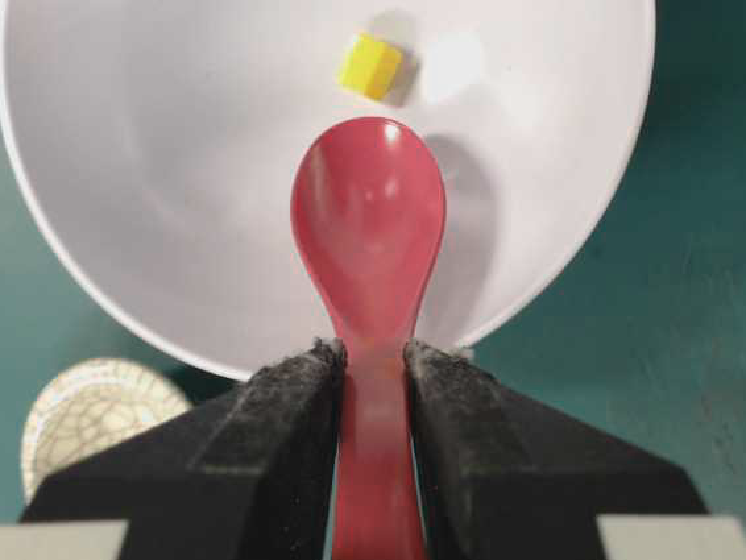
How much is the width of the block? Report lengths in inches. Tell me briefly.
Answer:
Approximately 0.5 inches.
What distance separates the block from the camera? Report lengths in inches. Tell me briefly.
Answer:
About 8.9 inches from the camera.
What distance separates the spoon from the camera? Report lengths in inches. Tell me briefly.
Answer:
Depth: 7.5 inches.
